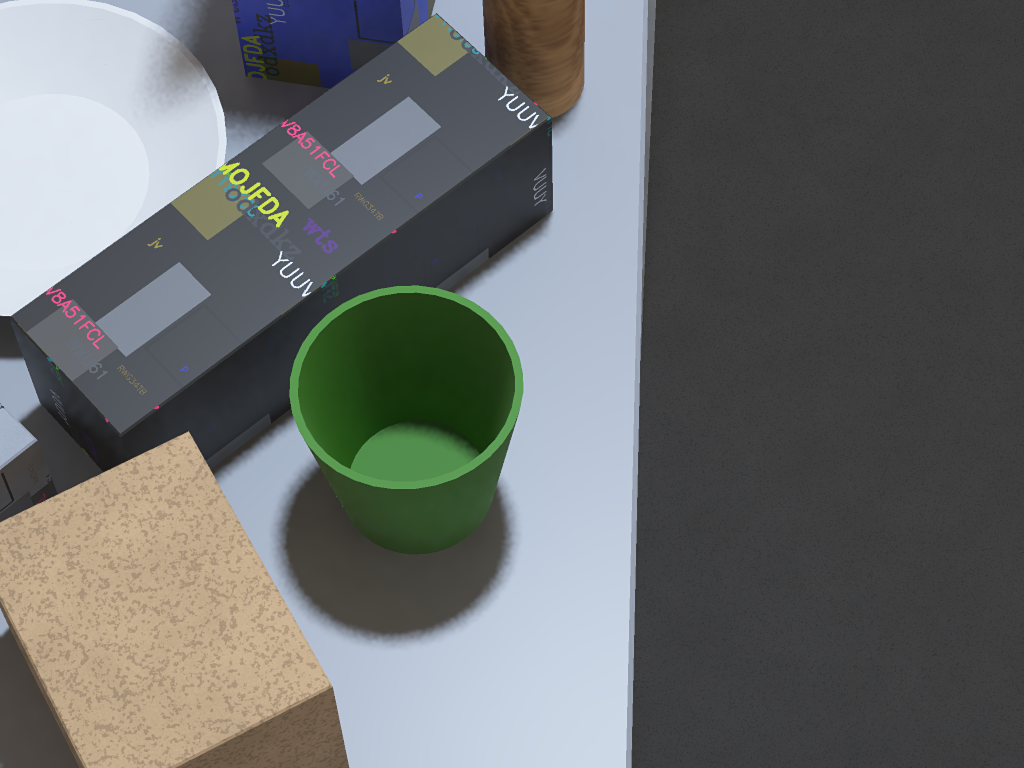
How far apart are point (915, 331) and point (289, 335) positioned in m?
1.180

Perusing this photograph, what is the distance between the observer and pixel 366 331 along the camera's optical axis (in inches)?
37.77

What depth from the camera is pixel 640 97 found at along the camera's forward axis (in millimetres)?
1084

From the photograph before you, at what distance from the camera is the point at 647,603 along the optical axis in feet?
6.462

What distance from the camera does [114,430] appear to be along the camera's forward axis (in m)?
0.937

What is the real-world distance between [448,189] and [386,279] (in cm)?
4.3

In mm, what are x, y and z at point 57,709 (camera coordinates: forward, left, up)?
(873, 151, -108)

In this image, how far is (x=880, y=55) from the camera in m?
2.216

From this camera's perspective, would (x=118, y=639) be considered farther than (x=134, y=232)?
No

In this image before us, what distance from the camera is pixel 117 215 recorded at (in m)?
1.055

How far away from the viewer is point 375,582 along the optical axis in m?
0.977

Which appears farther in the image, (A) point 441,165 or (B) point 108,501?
(A) point 441,165

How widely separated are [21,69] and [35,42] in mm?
13

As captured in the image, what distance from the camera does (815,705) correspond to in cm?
192.6

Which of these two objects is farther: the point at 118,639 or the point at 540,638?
the point at 540,638

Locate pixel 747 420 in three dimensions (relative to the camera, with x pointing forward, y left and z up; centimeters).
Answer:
(204.5, -18.3, -2.8)

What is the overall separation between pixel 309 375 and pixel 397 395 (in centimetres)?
5.8
